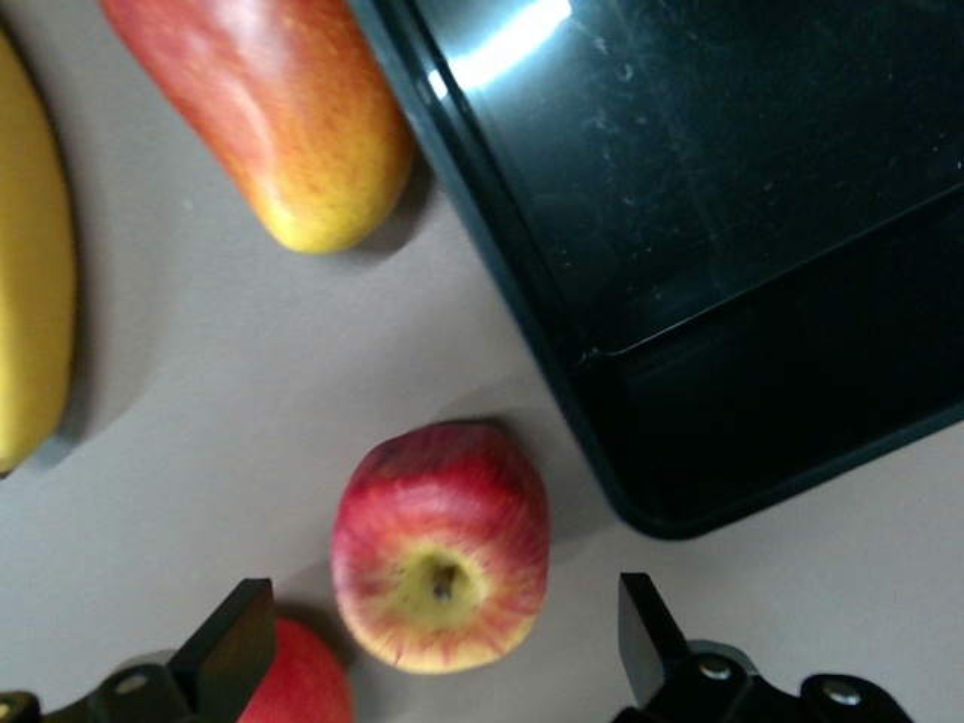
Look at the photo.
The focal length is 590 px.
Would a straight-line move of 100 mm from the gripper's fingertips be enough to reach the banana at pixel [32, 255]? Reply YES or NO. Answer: NO.
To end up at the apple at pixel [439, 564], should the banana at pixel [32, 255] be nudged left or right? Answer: right
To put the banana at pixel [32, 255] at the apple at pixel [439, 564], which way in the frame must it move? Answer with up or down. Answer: down
